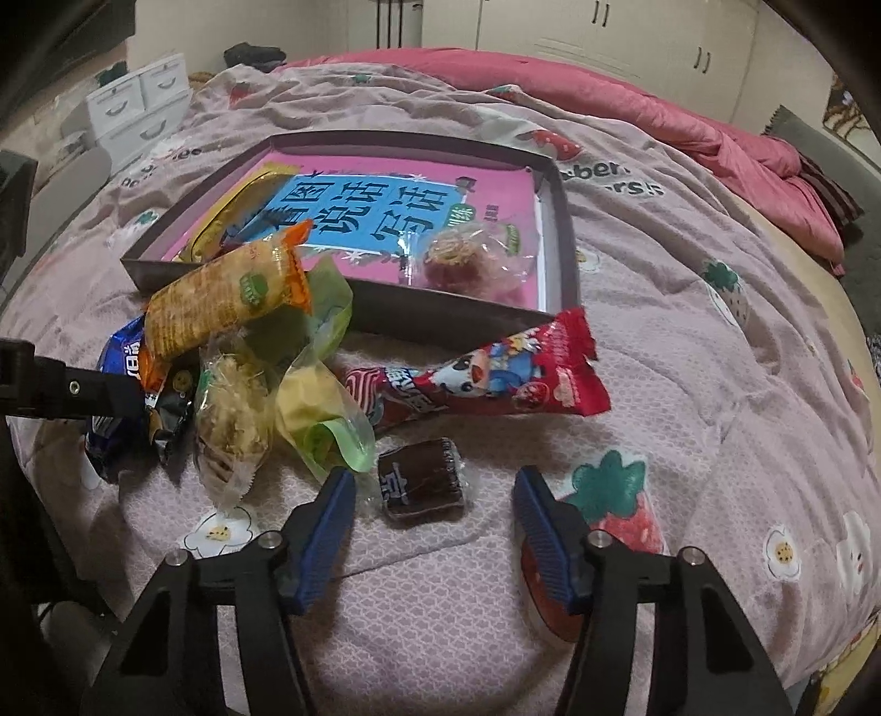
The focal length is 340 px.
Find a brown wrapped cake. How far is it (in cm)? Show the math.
Pixel: (422, 479)
Edges: (381, 491), (462, 474)
Apparent size = √((462 - 381)² + (491 - 474)²) = 83 px
Actual size ≈ 2.8 cm
Depth = focal length · actual size / apparent size = 340 · 2.8 / 83 = 11.5 cm
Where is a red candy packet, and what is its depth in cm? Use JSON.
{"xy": [496, 375], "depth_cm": 11.3}
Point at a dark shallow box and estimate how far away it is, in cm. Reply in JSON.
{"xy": [457, 317], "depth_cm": 14.8}
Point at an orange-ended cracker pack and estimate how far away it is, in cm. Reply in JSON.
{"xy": [221, 298], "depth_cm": 11.2}
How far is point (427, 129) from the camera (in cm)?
32.9
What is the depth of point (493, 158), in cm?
26.6
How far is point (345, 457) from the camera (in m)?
0.117
